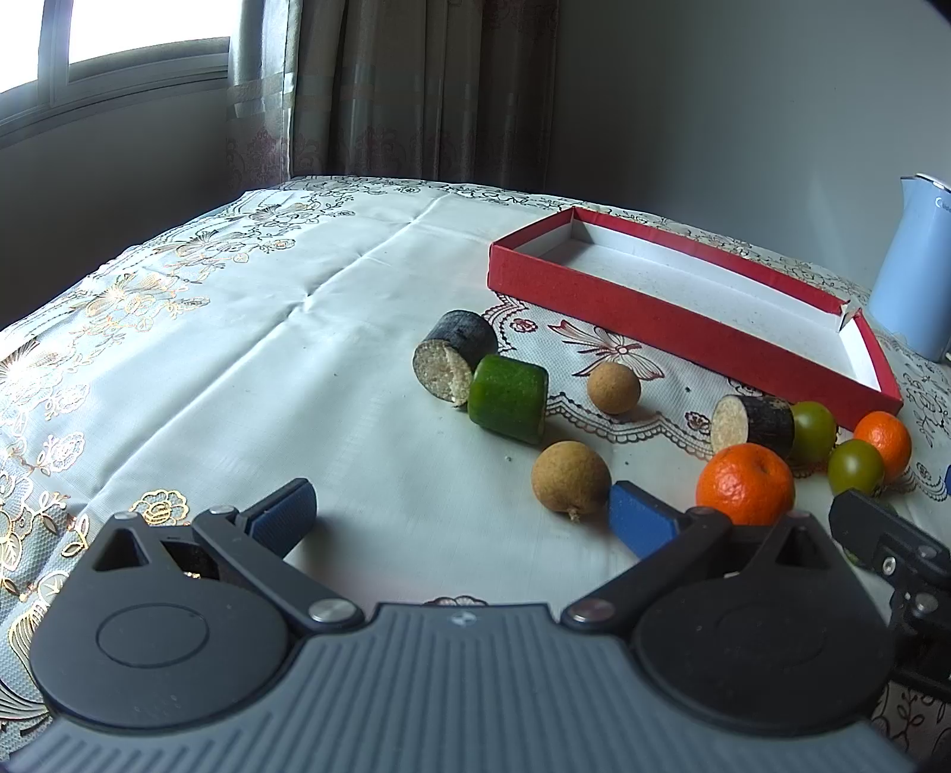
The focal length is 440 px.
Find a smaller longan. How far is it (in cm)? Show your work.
Location: (612, 385)
Edges: (602, 411), (624, 365)
Size in the image = √((624 - 602)² + (411 - 365)²) = 51 px
Actual size ≈ 2.5 cm
Distance from the camera = focal length × actual size / size in the image = 440 × 2.5 / 51 = 21.6 cm
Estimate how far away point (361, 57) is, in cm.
61.3
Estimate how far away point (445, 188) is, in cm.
60.2
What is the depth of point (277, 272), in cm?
32.5
